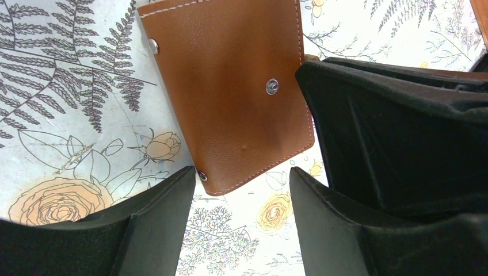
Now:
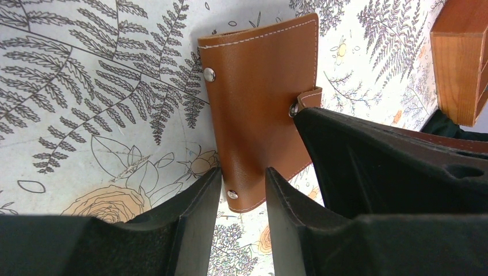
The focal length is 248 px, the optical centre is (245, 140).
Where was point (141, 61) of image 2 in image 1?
[50, 46]
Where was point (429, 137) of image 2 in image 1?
moved
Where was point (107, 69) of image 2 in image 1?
[12, 60]
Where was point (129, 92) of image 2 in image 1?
[46, 81]
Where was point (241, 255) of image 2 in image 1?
[236, 237]
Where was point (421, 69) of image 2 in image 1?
[449, 5]
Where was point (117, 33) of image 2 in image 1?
[10, 20]
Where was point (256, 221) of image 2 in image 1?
[246, 202]
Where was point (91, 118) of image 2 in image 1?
[11, 113]
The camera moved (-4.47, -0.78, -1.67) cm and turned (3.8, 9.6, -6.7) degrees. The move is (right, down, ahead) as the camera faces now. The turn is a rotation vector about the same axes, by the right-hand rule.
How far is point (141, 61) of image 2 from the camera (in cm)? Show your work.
In image 1: (50, 46)
Lens distortion: small
Corrected for the turn = (50, 46) rotated by (-3.8, -9.6, 6.7) degrees = (-7, 24)
Disparity in x = -7 - 141 = -148 px
Pixels from centre = -7 - 245 = -252 px
Depth = (focal length × move right - pixels from centre × move ahead) / disparity = (248 × (-4.47) - (-252) × (-1.67)) / (-148) = (-1108.56 - 420.84) / (-148) = -1529.4 / (-148) = 10.3 cm
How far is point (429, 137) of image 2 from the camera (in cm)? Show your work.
In image 1: it moved, so can't triangulate
Depth by eye ≈ 10.6 cm
